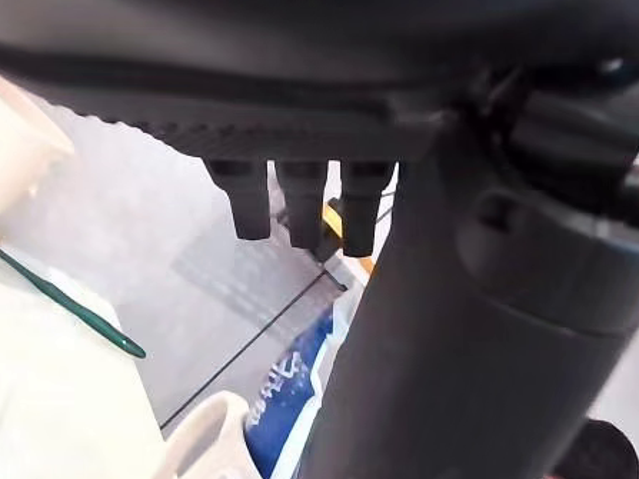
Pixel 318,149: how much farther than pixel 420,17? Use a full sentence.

The depth gap between pixel 420,17 and the farther pixel 318,149 is 28 millimetres.

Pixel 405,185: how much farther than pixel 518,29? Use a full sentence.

The depth gap between pixel 518,29 and the farther pixel 405,185 is 21 millimetres.

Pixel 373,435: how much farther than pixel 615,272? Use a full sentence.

The depth gap between pixel 615,272 and the farther pixel 373,435 is 23 millimetres.

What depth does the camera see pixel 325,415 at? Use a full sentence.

The camera sees pixel 325,415 at a depth of 83 millimetres.

